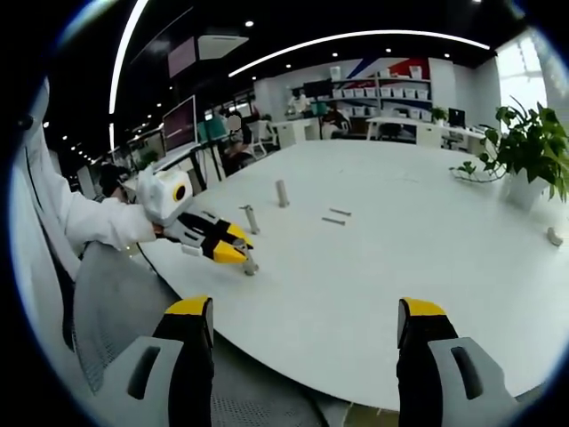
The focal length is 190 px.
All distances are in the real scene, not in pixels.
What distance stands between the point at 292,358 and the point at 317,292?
0.334 feet

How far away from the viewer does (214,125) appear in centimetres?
174.3

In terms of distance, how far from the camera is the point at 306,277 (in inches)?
10.92

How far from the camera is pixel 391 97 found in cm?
373.4

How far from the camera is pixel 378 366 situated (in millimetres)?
144

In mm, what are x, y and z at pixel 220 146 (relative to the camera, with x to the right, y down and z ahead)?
(-1010, -964, 2276)

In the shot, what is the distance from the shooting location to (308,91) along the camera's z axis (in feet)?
11.21

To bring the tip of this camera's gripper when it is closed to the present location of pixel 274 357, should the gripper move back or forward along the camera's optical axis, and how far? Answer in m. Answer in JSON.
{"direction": "forward", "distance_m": 0.050}

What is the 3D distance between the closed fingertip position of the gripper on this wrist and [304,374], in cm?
11.0

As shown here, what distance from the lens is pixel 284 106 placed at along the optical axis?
5.26m

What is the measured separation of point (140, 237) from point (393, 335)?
1.287ft

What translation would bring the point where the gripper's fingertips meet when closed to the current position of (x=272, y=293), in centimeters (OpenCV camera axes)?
(-3.7, 4.7, 13.5)

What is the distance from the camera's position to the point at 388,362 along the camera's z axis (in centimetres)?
14.3

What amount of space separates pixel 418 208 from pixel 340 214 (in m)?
0.19

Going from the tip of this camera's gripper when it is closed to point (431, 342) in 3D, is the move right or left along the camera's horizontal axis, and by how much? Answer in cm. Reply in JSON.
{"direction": "right", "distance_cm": 5.6}

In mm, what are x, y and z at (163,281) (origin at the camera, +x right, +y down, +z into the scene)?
(-270, 129, 303)

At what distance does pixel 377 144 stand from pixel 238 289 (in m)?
1.02

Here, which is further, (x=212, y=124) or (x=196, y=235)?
(x=212, y=124)

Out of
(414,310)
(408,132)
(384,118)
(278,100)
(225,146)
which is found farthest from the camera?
(278,100)

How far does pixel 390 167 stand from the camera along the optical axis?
0.61m

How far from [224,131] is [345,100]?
4.25 m

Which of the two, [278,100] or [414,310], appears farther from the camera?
[278,100]

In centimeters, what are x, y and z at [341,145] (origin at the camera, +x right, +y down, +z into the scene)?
(26.1, -40.9, 99.2)

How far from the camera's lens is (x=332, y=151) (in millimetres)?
897

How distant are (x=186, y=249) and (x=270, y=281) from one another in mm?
136

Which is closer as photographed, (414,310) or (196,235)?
(414,310)

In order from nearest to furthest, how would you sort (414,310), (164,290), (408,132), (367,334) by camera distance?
(414,310) → (367,334) → (164,290) → (408,132)
